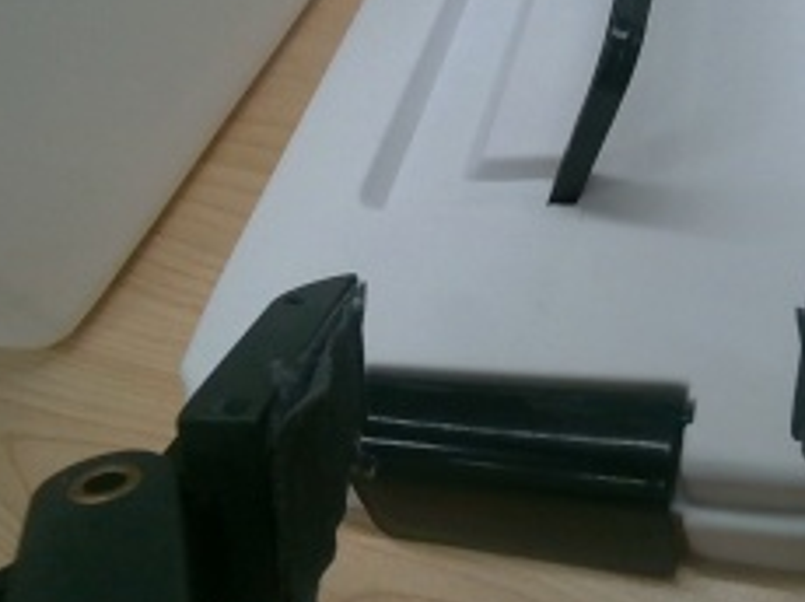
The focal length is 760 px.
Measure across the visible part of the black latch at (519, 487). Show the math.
Real size ≈ 3.5 cm
Opposite edges: (515, 550), (528, 382)
Apparent size = sqrt((528 - 515)^2 + (550 - 382)^2) = 169 px
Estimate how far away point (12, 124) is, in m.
0.210
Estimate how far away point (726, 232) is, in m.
0.159
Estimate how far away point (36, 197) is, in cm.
21.9
